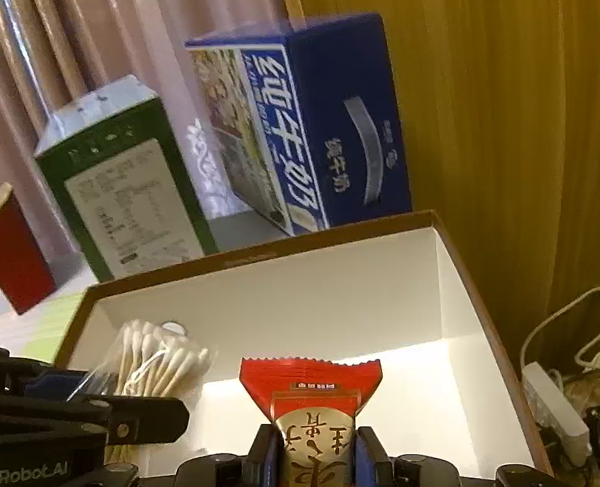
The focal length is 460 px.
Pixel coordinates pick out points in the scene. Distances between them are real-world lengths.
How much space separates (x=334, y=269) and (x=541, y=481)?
23.9 centimetres

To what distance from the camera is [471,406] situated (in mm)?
264

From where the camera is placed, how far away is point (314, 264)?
1.005ft

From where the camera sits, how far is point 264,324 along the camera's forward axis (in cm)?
33.2

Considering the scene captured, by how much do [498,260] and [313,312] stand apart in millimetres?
417

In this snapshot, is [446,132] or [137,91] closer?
[137,91]

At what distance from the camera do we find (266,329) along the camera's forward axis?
1.101 ft

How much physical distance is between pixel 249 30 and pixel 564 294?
602mm

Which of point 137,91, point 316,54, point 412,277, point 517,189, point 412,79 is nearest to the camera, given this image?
point 412,277

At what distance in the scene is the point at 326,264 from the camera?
30.6 cm

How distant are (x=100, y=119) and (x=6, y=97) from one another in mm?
1197

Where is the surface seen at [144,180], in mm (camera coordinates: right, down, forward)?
(-143, -61, 421)

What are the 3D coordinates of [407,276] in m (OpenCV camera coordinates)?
(0.072, 0.021, 0.312)

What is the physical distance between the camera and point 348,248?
0.300 metres

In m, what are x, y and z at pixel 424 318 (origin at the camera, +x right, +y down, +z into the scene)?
(0.090, 0.053, 0.331)

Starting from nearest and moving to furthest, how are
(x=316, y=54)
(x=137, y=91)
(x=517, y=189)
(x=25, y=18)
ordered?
(x=316, y=54) → (x=137, y=91) → (x=517, y=189) → (x=25, y=18)

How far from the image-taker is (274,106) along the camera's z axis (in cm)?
39.7

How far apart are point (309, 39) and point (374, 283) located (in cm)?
18.8

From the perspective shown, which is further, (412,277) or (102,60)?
(102,60)

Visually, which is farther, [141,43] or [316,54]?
[141,43]

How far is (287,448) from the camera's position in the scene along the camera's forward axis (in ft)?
0.382

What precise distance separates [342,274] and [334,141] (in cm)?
12.2

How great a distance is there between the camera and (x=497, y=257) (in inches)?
25.06
